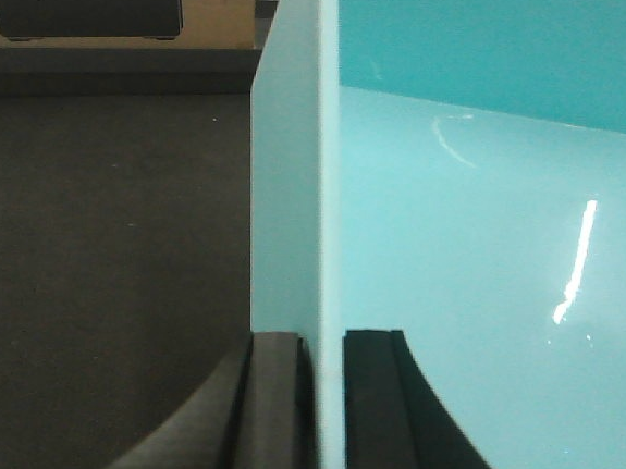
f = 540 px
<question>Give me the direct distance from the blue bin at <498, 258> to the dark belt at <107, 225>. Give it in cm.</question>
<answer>53.5cm</answer>
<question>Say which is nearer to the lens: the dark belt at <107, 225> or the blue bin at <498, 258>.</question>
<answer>The blue bin</answer>
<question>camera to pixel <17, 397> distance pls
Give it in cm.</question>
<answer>48.7cm</answer>
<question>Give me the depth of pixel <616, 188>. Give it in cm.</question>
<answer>26.9cm</answer>
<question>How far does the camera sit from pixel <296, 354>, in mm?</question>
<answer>102mm</answer>
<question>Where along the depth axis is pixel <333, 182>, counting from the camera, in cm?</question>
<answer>11.6cm</answer>
